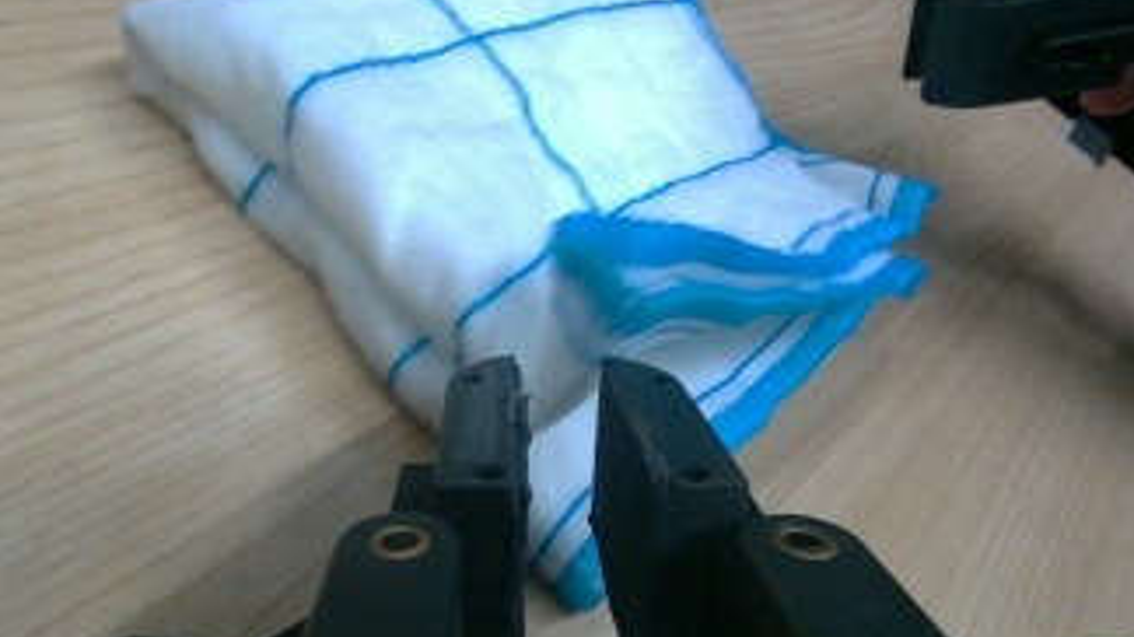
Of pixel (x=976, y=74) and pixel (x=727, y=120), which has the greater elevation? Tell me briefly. Pixel (x=976, y=74) is higher.
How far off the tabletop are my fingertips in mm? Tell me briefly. I'd estimate 20 mm.
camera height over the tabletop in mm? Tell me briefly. It's 107 mm up.
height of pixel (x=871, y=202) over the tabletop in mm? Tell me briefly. It's 31 mm up.
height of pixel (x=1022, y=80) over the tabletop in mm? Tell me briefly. It's 60 mm up.
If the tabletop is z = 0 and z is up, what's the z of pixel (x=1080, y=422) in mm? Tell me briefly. It's 0 mm up.
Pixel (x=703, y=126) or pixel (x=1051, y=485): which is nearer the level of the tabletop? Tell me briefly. It's pixel (x=1051, y=485).
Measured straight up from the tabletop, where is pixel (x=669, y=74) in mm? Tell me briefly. It's 28 mm up.
